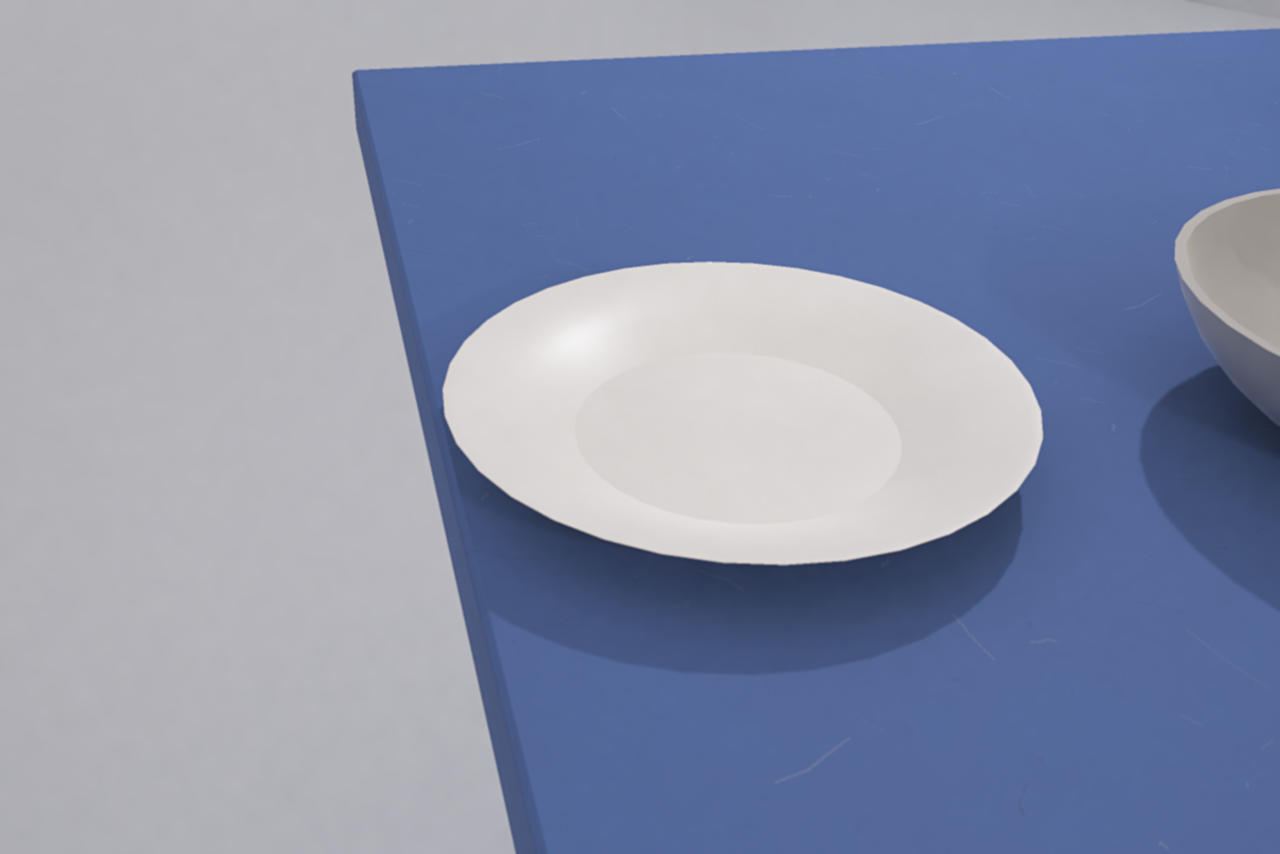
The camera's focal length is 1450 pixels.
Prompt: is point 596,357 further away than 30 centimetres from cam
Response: yes

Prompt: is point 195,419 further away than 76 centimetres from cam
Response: yes

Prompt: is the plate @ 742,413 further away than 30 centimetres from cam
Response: yes

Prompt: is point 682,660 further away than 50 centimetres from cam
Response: no

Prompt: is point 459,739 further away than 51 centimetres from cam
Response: yes

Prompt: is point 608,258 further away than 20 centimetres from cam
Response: yes

